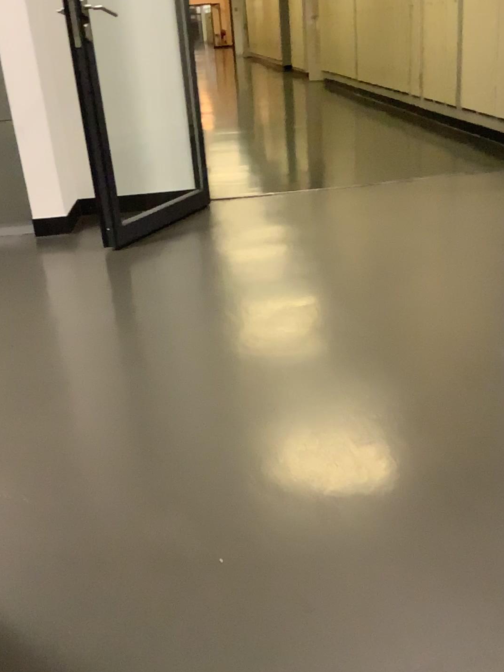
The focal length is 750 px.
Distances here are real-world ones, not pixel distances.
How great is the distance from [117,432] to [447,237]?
2026 millimetres

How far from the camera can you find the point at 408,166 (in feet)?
16.0

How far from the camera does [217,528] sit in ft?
5.02

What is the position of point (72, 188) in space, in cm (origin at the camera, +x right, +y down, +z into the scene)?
(-96, -79, 404)

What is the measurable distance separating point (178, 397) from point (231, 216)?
209cm

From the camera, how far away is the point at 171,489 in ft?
5.49

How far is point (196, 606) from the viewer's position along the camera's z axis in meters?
1.32

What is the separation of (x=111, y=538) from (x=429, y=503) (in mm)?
661

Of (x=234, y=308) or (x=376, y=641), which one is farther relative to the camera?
(x=234, y=308)

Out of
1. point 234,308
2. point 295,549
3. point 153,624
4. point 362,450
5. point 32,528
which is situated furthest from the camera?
point 234,308

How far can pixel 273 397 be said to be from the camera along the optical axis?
206 centimetres

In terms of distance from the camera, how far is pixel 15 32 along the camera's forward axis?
148 inches

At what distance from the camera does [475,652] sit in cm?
116

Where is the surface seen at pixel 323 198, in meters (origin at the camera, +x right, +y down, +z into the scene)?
(0.41, -0.78, 4.26)

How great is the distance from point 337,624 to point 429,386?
0.94m

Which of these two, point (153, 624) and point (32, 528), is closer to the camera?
point (153, 624)

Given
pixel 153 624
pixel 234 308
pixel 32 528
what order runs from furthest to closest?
pixel 234 308
pixel 32 528
pixel 153 624

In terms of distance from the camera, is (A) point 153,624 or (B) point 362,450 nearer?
(A) point 153,624

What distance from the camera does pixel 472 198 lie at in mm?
4025

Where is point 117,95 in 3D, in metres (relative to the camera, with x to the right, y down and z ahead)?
(-0.73, -1.31, 4.14)

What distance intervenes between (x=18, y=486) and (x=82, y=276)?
1.64 m

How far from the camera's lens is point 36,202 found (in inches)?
155

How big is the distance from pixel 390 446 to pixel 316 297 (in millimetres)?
1095
